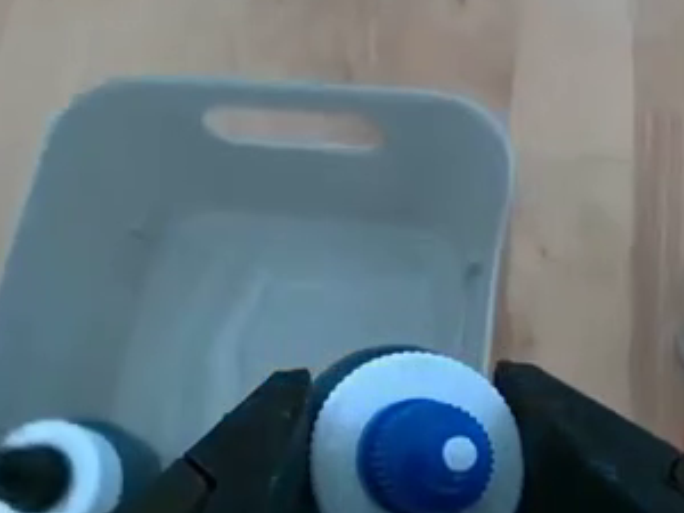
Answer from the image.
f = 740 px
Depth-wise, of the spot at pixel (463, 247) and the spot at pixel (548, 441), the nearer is the spot at pixel (548, 441).
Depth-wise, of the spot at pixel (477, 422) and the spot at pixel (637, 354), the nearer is the spot at pixel (477, 422).
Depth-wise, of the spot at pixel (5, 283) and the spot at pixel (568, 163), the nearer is the spot at pixel (5, 283).
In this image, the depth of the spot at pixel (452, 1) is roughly 325 millimetres.
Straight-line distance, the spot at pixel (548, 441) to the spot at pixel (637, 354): 192 millimetres.
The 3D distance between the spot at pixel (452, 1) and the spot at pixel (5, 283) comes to 221 millimetres.
